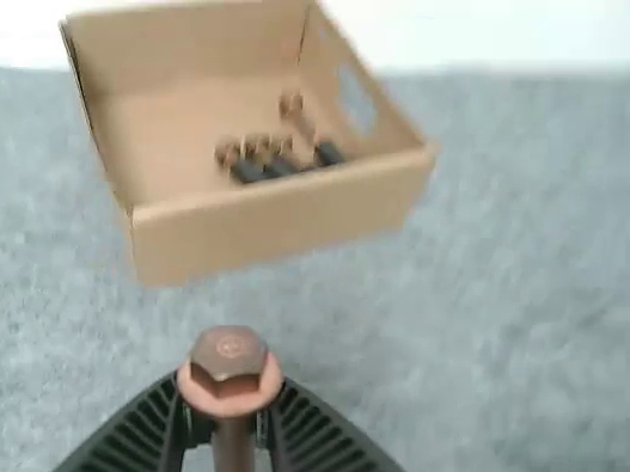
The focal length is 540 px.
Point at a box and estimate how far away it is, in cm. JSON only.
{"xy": [175, 78], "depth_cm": 42.3}
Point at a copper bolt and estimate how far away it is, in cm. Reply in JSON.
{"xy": [231, 377], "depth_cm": 10.9}
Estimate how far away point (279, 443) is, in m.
0.101
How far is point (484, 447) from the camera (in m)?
0.302
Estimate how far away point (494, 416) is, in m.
0.313
